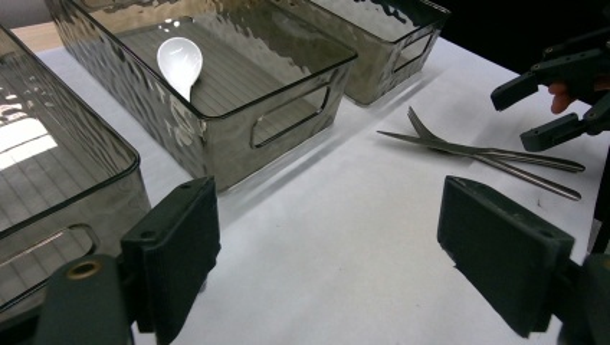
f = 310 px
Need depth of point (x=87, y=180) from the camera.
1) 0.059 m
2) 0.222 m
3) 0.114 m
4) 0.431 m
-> 2
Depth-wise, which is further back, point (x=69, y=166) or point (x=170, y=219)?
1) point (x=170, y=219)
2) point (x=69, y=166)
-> 2
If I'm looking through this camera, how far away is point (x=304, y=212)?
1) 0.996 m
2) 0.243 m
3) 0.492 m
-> 2
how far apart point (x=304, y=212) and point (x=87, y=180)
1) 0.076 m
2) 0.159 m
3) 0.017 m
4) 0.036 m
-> 2
